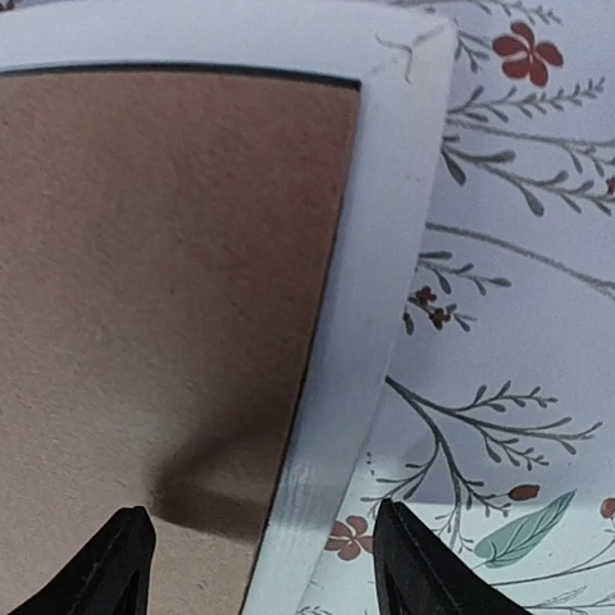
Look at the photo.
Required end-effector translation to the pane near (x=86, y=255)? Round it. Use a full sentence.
In the tool frame, the pane near (x=86, y=255) is offset from the fingertips by 4cm to the left, 6cm up and 3cm forward.
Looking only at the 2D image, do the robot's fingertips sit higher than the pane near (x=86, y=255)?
No.
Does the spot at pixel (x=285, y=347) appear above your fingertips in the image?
Yes.
